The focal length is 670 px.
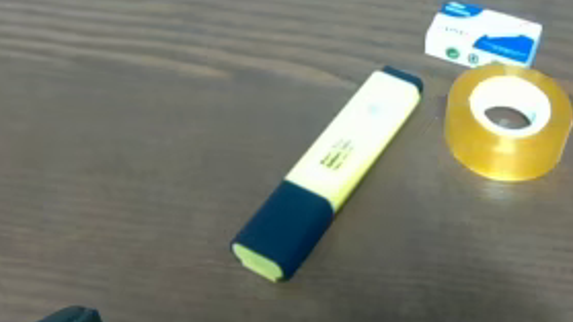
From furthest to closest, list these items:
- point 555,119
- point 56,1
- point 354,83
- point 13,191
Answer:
point 56,1 > point 354,83 > point 13,191 > point 555,119

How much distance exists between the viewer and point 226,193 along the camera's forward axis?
0.286 m

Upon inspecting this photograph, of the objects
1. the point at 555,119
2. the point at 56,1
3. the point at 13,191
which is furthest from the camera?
the point at 56,1

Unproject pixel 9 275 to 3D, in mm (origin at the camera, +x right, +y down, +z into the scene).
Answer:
(-100, 41, 270)

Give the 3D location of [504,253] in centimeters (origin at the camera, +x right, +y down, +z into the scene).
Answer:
(8.5, 3.7, 25.5)

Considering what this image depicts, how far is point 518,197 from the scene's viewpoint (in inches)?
10.66

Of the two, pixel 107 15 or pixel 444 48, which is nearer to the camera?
pixel 444 48

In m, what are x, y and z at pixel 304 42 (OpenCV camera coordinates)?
(0.010, -0.061, 0.343)

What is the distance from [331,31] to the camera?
348 mm

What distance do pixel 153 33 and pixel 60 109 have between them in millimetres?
62

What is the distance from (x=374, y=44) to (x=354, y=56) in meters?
0.014

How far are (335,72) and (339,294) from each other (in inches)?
4.70

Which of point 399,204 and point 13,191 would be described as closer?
point 399,204

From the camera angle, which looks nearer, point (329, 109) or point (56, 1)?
point (329, 109)

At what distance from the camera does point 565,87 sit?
30.9cm

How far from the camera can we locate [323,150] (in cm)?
27.6

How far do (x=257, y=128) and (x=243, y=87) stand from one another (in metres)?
0.028

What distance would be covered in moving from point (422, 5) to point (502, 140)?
119 millimetres

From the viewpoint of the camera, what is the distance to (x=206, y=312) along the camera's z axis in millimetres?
252

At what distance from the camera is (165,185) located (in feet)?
0.955

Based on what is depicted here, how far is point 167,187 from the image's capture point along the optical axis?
290 millimetres

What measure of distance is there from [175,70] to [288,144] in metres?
0.074

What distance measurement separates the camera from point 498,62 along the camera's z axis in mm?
310
